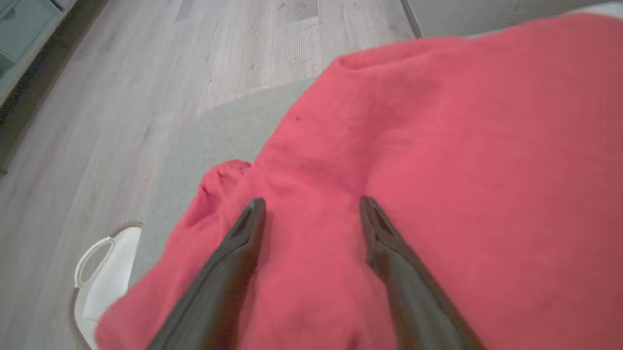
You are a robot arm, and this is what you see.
[request] For this image, determine the depth of pixel (178, 192). In centimeters, please.
[reply] Pixel (178, 192) sits about 22.0 centimetres away.
[request] Guess how far pixel (100, 60) is from the lens. In centimeters, please.
[reply] 118.1 centimetres, roughly.
[request] Is the gap between the camera and pixel (128, 61) smaller than 160 centimetres? Return a boolean.
[reply] True
